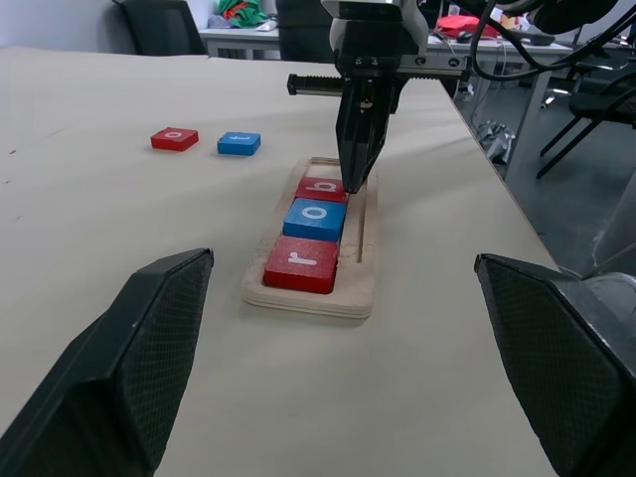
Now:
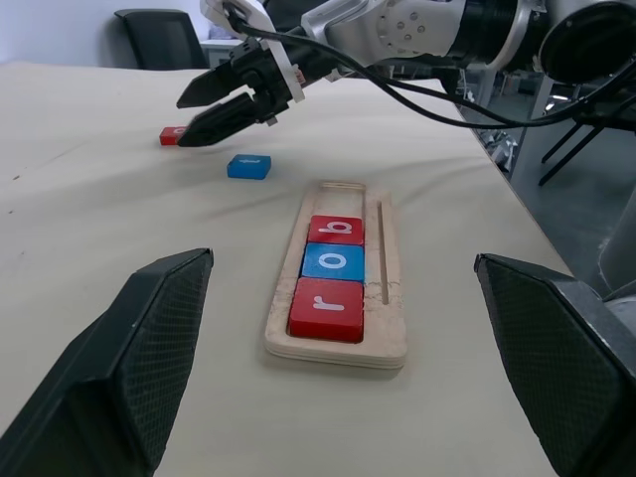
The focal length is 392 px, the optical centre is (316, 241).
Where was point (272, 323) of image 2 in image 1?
[249, 275]
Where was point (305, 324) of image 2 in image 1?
[279, 275]
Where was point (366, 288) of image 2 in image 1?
[341, 248]
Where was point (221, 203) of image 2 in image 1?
[210, 176]
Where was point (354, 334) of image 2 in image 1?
[324, 286]
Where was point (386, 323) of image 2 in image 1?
[356, 277]
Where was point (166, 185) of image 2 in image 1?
[158, 160]
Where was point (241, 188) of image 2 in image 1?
[231, 163]
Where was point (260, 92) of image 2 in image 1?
moved
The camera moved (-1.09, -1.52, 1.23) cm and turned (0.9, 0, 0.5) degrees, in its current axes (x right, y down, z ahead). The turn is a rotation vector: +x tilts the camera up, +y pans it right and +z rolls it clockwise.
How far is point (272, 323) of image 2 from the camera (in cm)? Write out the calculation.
Same point in image 1: (249, 275)
Lens distortion: small
Without the rotation = (249, 275) rotated by (-0.9, 0, -0.5) degrees = (249, 282)
Parallax in y = 282 - 323 = -41 px
Pixels from centre = 282 - 241 = 41 px
Depth = (focal length × move down - pixels from centre × move ahead) / parallax = (392 × (-1.52) - 41 × 1.23) / (-41) = (-595.84 - 50.43) / (-41) = -646.27 / (-41) = 15.8 cm
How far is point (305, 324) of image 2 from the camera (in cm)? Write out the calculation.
Same point in image 1: (279, 275)
Lens distortion: small
Without the rotation = (279, 275) rotated by (-0.9, 0, -0.5) degrees = (279, 282)
Parallax in y = 282 - 324 = -42 px
Pixels from centre = 282 - 241 = 41 px
Depth = (focal length × move down - pixels from centre × move ahead) / parallax = (392 × (-1.52) - 41 × 1.23) / (-42) = (-595.84 - 50.43) / (-42) = -646.27 / (-42) = 15.4 cm
